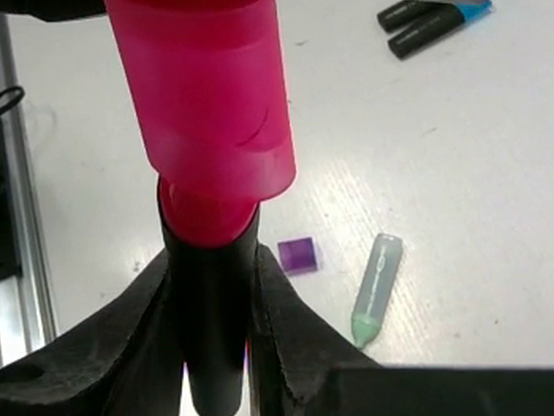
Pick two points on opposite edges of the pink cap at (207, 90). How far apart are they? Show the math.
Actual size ≈ 2.2 cm
Edges: (137, 111), (282, 70)
Size in the image = sqrt((282 - 137)^2 + (111 - 70)^2) = 151 px
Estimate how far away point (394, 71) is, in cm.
60.6
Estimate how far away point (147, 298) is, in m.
0.106
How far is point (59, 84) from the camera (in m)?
0.698
